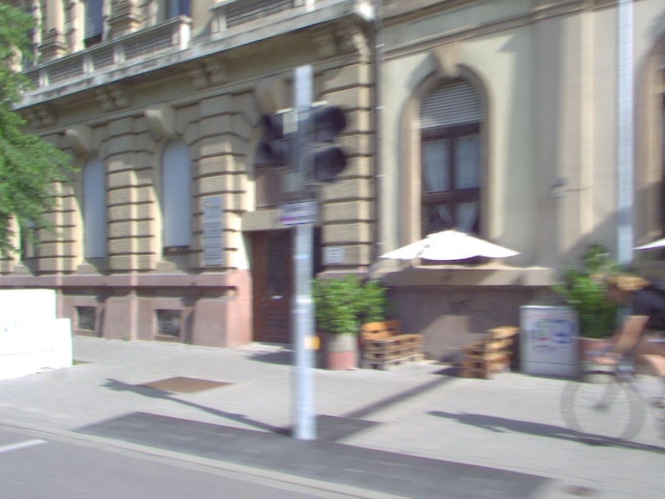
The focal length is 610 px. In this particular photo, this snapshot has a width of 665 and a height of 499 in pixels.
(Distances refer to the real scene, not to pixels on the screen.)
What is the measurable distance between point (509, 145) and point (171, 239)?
8980 mm

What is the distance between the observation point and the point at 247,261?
1405 cm

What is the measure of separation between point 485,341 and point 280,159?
5.73m

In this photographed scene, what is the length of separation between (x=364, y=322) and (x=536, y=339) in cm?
279

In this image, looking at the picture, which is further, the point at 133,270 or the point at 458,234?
the point at 133,270

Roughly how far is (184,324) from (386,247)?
18.8ft

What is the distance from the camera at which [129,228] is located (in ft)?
51.9

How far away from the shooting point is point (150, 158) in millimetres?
15649

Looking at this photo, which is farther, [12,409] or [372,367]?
[372,367]

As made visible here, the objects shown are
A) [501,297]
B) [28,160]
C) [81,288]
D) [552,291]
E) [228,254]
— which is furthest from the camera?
[81,288]

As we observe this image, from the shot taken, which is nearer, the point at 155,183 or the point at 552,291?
the point at 552,291

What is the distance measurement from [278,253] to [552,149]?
255 inches

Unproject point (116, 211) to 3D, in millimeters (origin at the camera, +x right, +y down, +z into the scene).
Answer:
(-5596, -928, 16148)

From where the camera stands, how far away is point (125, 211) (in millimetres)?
15929

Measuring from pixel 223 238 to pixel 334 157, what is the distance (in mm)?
8193

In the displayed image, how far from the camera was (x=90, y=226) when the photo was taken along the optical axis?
692 inches

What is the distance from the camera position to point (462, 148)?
11.1 meters

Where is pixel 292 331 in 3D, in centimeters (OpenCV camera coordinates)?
(-86, 177, 1341)

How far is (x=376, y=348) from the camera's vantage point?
33.0 ft

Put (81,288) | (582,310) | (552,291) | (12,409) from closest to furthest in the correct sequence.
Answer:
1. (12,409)
2. (582,310)
3. (552,291)
4. (81,288)

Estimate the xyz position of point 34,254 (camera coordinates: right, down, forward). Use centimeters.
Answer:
(-954, 17, 1998)

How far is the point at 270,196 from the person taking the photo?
13.7 m

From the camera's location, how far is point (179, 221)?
609 inches
